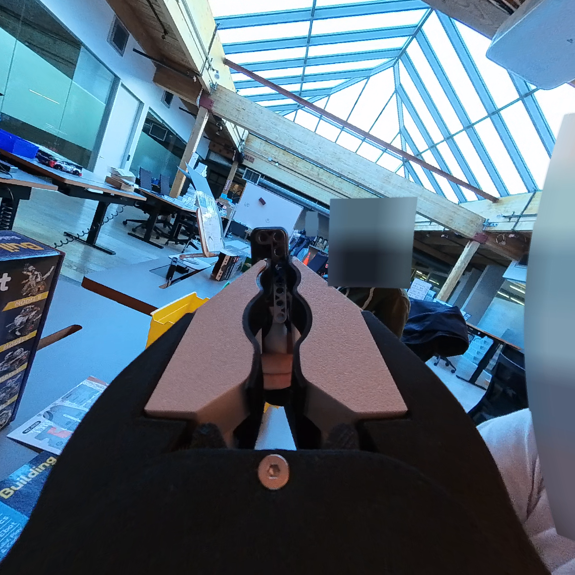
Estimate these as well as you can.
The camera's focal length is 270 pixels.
Tell me the distance between the camera and the surface at [173, 249].
[A] 14286 millimetres
[B] 2588 millimetres
[C] 4574 millimetres
[D] 8084 millimetres
Answer: C
Determine whether the surface at [105, 14] is located at a distance greater than 2000 millimetres from the camera.
[A] No
[B] Yes
Answer: B
Camera-to-surface at [264, 278] range?
[A] 59 millimetres
[B] 118 millimetres
[C] 238 millimetres
Answer: B
What's the range from the camera to the surface at [303, 272]?
[A] 169 millimetres
[B] 340 millimetres
[C] 240 millimetres
[D] 119 millimetres
Answer: D
Give me the direct distance from the surface at [303, 272] to the surface at [105, 14].
[A] 6623 millimetres
[B] 11034 millimetres
Answer: A
Tell me if the surface at [256, 372] is beyond 130 millimetres from the camera.
[A] No
[B] Yes
Answer: A
Along the viewing direction, how far away is the surface at [547, 46]?
[A] 1540 millimetres
[B] 681 millimetres
[C] 1024 millimetres
Answer: A
